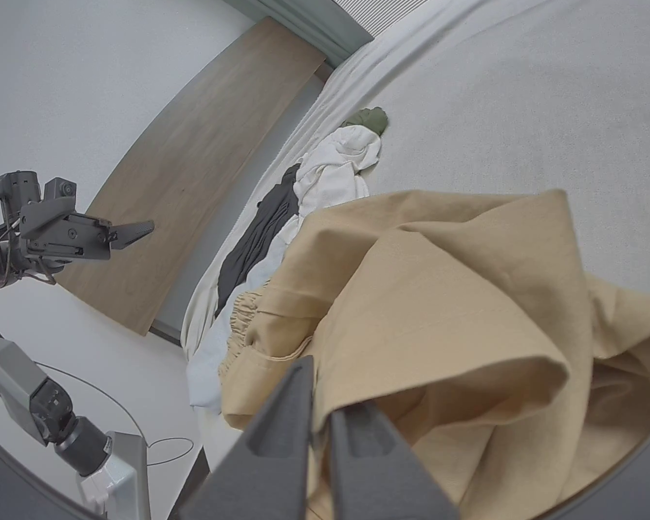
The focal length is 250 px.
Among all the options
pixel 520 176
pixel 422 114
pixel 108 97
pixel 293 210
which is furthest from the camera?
pixel 108 97

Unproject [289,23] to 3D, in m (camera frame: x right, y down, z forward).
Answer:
(-0.169, -1.144, 0.903)

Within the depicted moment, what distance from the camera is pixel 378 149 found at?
348 millimetres

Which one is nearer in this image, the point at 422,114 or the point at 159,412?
the point at 422,114

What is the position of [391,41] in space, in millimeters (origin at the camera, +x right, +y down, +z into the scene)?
(226, -707, 627)

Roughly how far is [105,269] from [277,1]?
1.342 meters

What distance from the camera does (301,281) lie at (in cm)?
15.9

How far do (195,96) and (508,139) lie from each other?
1057 millimetres

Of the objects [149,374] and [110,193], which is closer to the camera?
[110,193]

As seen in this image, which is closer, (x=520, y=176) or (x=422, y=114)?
(x=520, y=176)

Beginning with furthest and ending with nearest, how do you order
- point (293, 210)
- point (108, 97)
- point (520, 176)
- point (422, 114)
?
1. point (108, 97)
2. point (293, 210)
3. point (422, 114)
4. point (520, 176)

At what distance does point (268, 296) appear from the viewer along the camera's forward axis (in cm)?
15.4

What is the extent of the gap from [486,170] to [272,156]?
3.127 ft

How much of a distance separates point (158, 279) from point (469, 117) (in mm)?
935

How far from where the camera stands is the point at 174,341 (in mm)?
790

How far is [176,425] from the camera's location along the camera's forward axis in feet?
2.802

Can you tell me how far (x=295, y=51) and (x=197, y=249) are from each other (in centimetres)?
104.6

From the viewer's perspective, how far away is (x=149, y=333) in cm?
82.1

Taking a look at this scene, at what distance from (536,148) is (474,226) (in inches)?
4.81

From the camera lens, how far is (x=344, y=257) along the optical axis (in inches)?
6.28

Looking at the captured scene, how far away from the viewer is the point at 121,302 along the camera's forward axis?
70.7 centimetres

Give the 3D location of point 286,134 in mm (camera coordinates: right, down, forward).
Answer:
(-174, -557, 1028)

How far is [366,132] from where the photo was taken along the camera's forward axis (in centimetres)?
36.0
